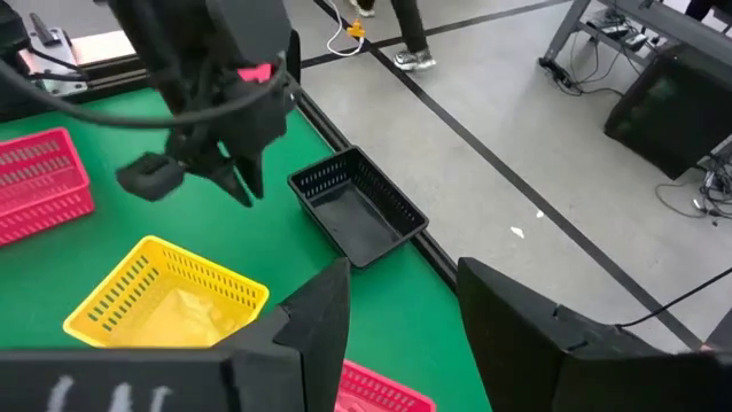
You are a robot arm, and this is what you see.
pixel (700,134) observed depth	165.2 cm
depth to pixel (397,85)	200.7 cm
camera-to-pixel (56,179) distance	47.2 cm
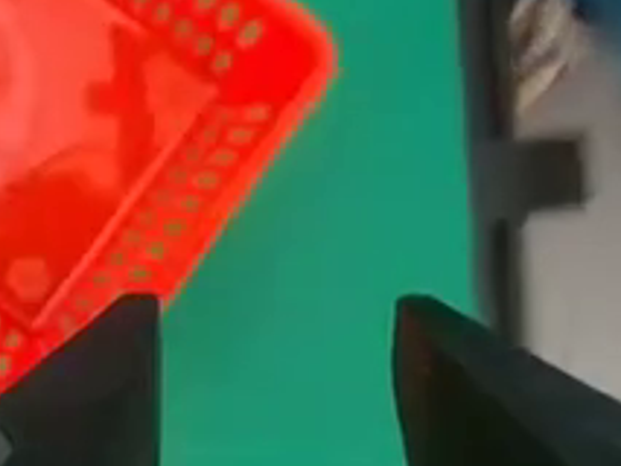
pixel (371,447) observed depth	30.9 cm
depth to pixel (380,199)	30.8 cm
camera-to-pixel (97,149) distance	27.8 cm
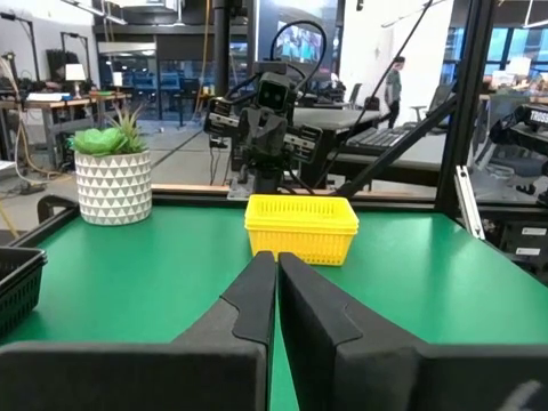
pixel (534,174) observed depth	385.7 cm
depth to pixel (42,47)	441.8 cm
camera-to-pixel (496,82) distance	425.4 cm
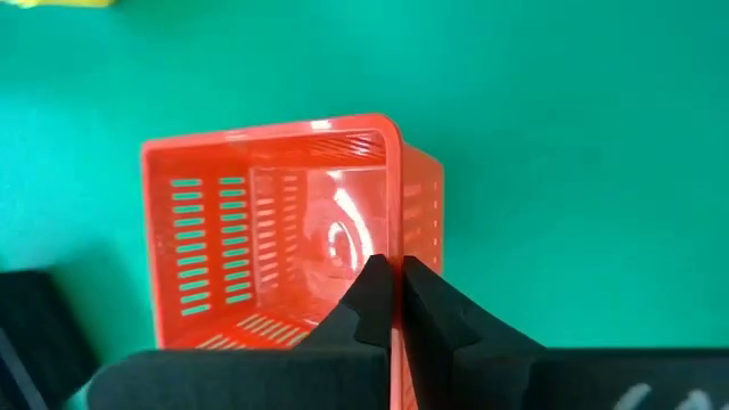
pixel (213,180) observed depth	21.2 cm
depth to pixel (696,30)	19.8 cm
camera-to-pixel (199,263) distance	20.7 cm
